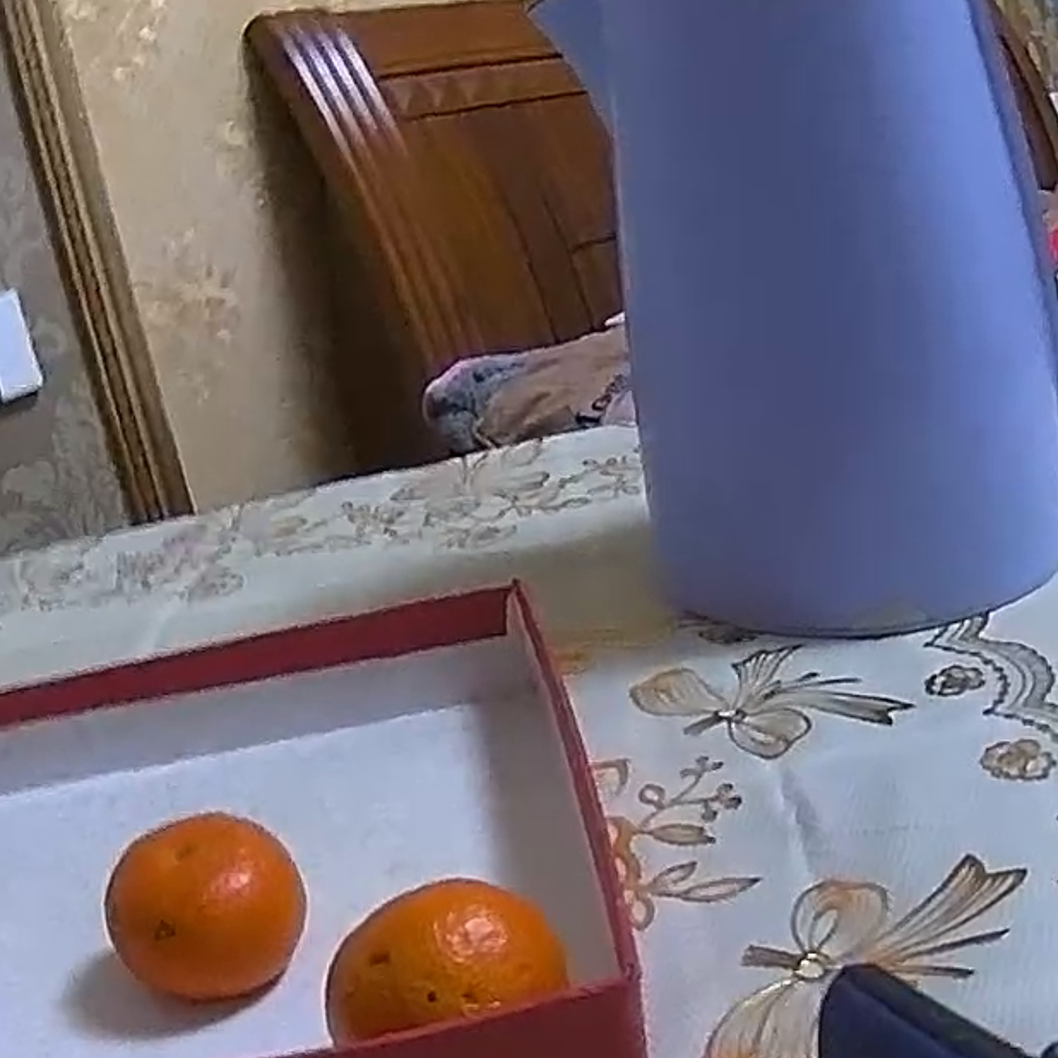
Q1. Pushing it toward the image centre, which direction does the blue kettle located at (858, 338) go: left or right?
A1. left

Q2. If a sorter got both items wrong, which would it have put in the 'large' bin: the orange located at (201, 909) or the blue kettle located at (858, 338)?
A2. the orange

Q3. Suppose the photo is turned upside down. Does the blue kettle located at (858, 338) end up nearer the bottom than the orange located at (201, 909)?
A3. yes

Q4. Compared with the orange located at (201, 909), is the blue kettle located at (858, 338) the object that calls for a wider grip from the robot hand?
A4. yes

Q5. Suppose the blue kettle located at (858, 338) is moved to where the orange located at (201, 909) now sits. Which way does it go in the image, right or left?
A5. left

Q6. With columns numbered from the right edge, is the column shift that would bring the orange located at (201, 909) to the centre positive or negative?
A6. negative

